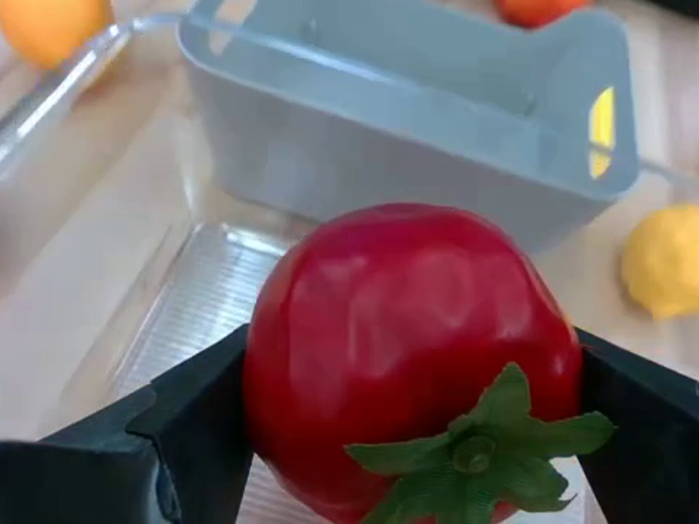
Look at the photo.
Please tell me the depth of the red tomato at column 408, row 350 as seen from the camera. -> 7.1 centimetres
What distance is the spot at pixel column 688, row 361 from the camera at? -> 23.9 centimetres
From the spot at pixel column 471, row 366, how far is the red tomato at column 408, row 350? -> 1.1 centimetres
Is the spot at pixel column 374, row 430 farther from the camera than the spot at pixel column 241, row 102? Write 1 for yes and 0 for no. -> 0
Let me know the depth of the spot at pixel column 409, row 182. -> 19.7 centimetres
